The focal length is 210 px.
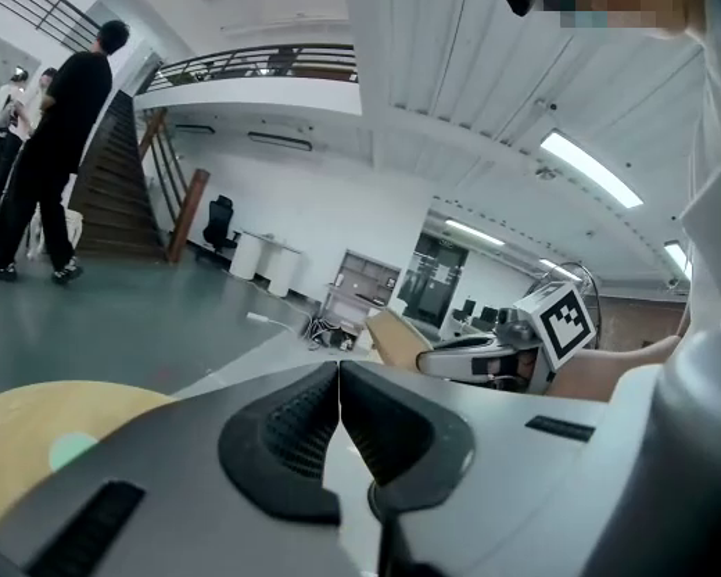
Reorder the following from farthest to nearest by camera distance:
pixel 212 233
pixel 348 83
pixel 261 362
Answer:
1. pixel 212 233
2. pixel 348 83
3. pixel 261 362

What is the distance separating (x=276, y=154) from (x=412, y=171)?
255.1 cm

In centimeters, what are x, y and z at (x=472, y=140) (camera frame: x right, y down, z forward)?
(131.5, -160.6, 190.1)

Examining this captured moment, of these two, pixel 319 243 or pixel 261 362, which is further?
pixel 319 243

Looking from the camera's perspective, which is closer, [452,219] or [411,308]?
[452,219]

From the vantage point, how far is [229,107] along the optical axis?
207.6cm

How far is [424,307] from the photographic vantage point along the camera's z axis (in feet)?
18.803

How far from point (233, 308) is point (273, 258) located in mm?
1606

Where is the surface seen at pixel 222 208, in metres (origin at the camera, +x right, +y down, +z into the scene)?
(-2.437, -1.381, 3.041)

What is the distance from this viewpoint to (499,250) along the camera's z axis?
16.061 feet

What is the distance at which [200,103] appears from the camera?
1.961 metres

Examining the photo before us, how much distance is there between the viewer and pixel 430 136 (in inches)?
79.69

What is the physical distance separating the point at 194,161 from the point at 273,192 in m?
2.330

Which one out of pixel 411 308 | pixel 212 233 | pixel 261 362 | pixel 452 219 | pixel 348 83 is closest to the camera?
pixel 261 362

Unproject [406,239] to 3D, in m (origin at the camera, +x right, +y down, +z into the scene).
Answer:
(0.776, -0.798, 3.368)

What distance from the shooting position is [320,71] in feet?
6.692

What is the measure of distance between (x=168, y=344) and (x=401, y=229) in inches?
130.27

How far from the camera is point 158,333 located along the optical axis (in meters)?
1.032

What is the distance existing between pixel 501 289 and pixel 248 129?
7.146 metres

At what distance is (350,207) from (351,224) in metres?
0.292

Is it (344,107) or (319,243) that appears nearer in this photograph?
(344,107)

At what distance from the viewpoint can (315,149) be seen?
3.226 m

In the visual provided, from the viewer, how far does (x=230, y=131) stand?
316.9cm
